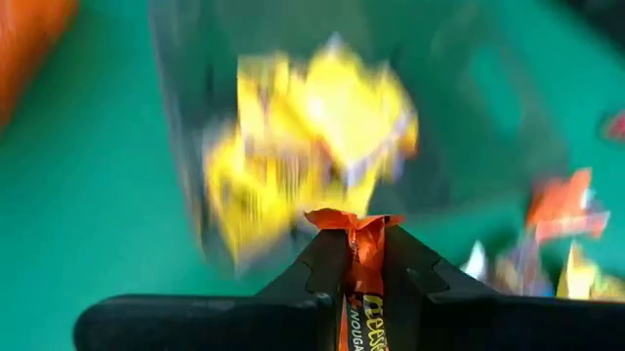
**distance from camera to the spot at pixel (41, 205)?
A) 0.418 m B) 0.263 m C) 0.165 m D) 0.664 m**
C)

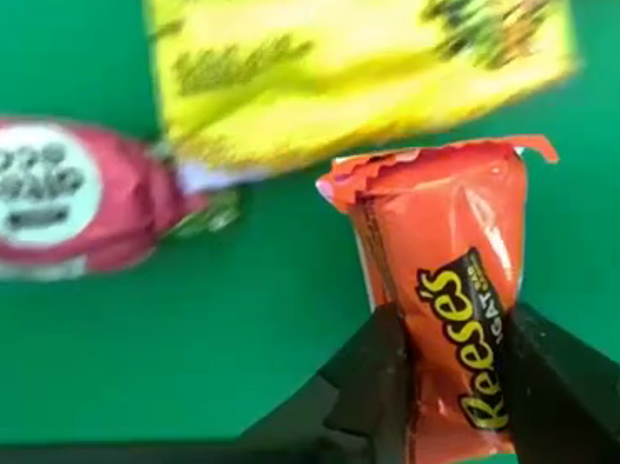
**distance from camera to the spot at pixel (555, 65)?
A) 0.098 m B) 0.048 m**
A)

